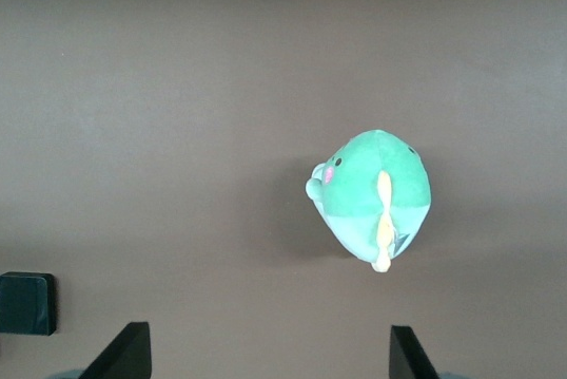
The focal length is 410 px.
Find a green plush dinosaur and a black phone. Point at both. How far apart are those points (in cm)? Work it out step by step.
Green plush dinosaur: at (374, 196), depth ~ 36.1 cm
Black phone: at (24, 303), depth ~ 55.2 cm
Gap in the image plane ~ 46.8 cm
Depth gap = 55.2 - 36.1 = 19.1 cm
Total distance = sqrt(gap in the image plane**2 + depth gap**2) = sqrt(46.8**2 + 19.1**2) = 50.5 cm
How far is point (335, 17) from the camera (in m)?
0.519
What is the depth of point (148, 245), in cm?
55.6
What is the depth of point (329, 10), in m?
0.518
